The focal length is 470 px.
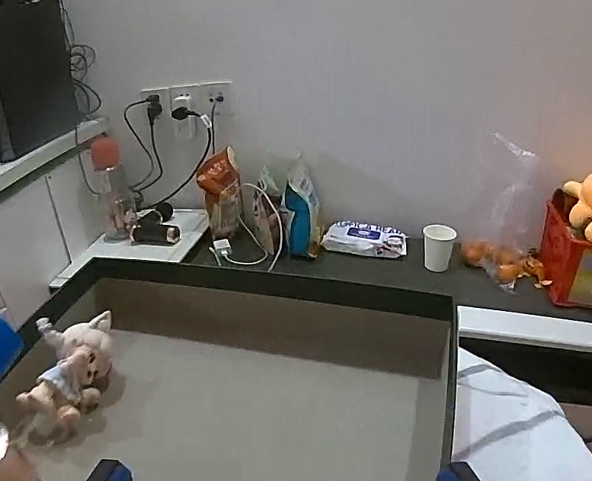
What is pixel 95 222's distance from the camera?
3.813 feet

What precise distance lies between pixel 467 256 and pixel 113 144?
0.858 m

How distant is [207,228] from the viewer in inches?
46.70

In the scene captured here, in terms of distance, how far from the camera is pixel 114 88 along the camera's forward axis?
1151mm

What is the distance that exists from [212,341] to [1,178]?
0.763 meters

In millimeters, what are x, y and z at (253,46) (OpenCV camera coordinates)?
(-94, -458, 1034)

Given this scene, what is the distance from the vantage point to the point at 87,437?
256 mm

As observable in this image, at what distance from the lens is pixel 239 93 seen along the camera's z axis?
1.092 meters

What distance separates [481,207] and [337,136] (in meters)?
0.368

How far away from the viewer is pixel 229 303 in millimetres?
331

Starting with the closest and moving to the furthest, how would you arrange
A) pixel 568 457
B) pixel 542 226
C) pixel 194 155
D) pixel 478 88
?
pixel 568 457
pixel 478 88
pixel 542 226
pixel 194 155

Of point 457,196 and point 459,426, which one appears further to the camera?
point 457,196

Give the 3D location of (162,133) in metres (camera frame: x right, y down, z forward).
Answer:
(-0.336, -0.286, 1.164)

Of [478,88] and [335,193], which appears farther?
[335,193]

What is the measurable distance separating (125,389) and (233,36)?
0.941m

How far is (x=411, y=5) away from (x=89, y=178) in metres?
0.856

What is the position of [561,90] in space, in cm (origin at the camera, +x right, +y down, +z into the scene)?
(58.2, -36.6, 89.7)

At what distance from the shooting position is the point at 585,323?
0.833m

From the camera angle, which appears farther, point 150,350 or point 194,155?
point 194,155

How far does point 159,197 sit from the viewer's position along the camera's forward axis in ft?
4.077

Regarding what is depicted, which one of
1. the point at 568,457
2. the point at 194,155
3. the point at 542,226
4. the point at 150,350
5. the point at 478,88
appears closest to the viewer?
the point at 568,457

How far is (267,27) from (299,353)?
89.7 cm

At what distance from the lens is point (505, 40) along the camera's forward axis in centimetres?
89.0
